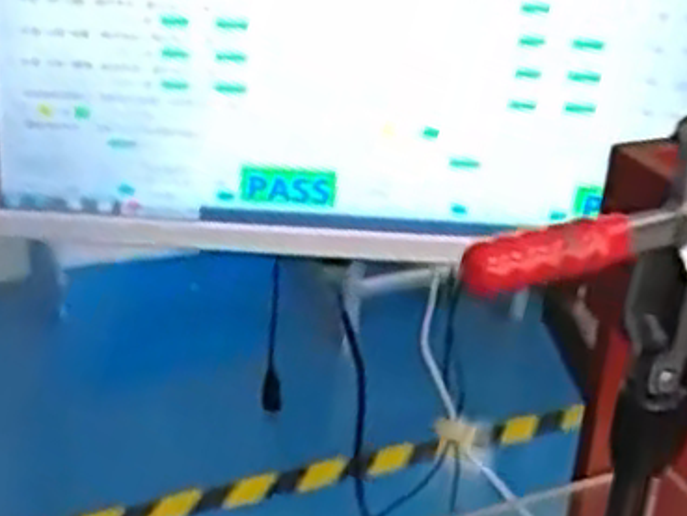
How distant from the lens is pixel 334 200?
0.735 m

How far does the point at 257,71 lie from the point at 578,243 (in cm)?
32.8

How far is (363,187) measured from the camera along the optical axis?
0.730 meters

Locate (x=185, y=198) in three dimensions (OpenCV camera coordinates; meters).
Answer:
(-0.095, -0.036, 0.737)

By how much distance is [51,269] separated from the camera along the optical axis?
258.0cm

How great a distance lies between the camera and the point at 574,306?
89.3 centimetres

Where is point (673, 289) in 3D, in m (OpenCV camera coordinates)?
(0.116, 0.011, 0.442)

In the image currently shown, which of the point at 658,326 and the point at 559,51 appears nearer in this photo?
the point at 658,326

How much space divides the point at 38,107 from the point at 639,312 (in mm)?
399

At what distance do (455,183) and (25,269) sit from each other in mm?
2004

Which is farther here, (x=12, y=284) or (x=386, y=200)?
(x=12, y=284)

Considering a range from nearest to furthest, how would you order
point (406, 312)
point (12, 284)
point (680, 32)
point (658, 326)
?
point (658, 326) → point (680, 32) → point (406, 312) → point (12, 284)

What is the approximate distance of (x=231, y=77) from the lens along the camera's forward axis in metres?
0.701

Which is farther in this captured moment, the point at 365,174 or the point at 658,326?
the point at 365,174

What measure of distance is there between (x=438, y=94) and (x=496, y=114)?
35mm

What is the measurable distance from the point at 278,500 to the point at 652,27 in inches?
59.51

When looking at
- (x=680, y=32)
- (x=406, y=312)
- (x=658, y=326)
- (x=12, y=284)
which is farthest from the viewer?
(x=12, y=284)

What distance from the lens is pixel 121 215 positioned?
0.745 m

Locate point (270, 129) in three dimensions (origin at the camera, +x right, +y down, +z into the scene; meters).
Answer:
(-0.042, -0.075, 0.718)

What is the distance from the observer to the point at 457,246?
0.745m

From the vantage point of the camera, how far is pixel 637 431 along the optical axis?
0.477m

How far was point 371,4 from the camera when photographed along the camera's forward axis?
678 mm

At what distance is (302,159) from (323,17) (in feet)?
0.286
